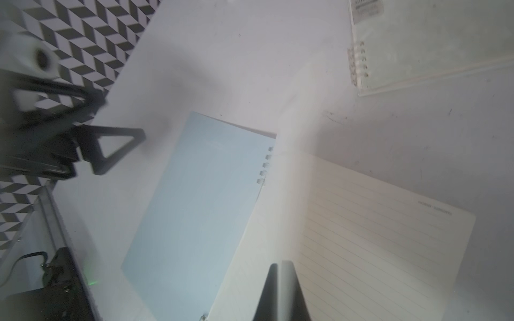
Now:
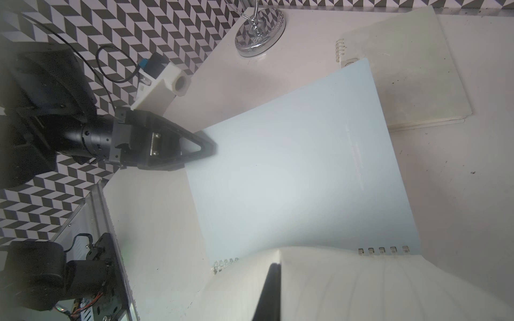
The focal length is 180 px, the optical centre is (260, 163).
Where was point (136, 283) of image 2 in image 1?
[106, 309]
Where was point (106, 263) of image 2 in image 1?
[65, 287]
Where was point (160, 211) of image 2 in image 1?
[125, 216]
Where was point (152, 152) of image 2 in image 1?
moved
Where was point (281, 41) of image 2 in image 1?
out of view
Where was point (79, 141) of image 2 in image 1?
moved
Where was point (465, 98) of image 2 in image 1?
out of view
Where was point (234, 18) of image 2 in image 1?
out of view
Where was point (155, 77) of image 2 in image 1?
moved
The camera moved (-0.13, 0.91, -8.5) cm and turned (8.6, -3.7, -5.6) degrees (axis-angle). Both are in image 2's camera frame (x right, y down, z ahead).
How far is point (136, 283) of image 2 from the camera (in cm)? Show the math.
In image 1: (106, 309)
Lens distortion: small, but non-square pixels can throw off triangulation
Depth ≈ 33.4 cm
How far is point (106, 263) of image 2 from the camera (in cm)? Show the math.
In image 1: (65, 287)
Lens distortion: small, but non-square pixels can throw off triangulation
Depth ≈ 36.9 cm
